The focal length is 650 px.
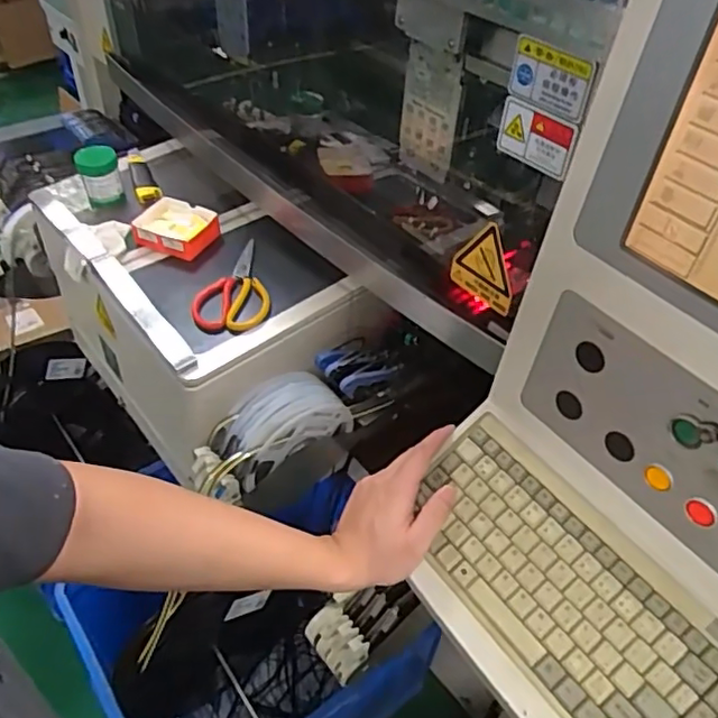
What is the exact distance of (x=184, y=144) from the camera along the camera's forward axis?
3.911 ft

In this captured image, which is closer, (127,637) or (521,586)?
(521,586)

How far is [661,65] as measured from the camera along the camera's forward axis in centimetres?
37.7

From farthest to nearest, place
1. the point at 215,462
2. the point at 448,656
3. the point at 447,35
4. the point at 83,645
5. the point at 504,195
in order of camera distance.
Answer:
the point at 448,656, the point at 83,645, the point at 504,195, the point at 215,462, the point at 447,35

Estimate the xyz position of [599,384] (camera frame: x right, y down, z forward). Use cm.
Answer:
(18.0, 1.9, 49.0)

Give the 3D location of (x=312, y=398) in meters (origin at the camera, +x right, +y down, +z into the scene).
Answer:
(-0.061, 0.052, 0.858)

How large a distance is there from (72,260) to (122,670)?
2.306 feet

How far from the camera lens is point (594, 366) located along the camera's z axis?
1.609ft

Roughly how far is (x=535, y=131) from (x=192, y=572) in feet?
1.612

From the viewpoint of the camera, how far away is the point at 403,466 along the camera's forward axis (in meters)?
0.575

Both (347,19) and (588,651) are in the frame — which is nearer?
(588,651)

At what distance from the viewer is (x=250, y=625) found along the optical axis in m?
1.180

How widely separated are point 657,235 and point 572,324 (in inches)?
3.95

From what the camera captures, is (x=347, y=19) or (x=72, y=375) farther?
(x=72, y=375)

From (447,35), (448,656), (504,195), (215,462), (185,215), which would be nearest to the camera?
(447,35)

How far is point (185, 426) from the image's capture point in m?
1.116

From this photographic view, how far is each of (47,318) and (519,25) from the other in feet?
5.162

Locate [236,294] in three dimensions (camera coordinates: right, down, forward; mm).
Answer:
(-176, -92, 937)

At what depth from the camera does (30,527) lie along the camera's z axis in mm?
396

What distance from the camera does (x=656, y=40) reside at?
1.228 feet

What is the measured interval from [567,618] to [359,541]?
0.565 feet

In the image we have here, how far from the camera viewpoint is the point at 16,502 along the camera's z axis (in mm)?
388

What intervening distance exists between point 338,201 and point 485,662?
753mm
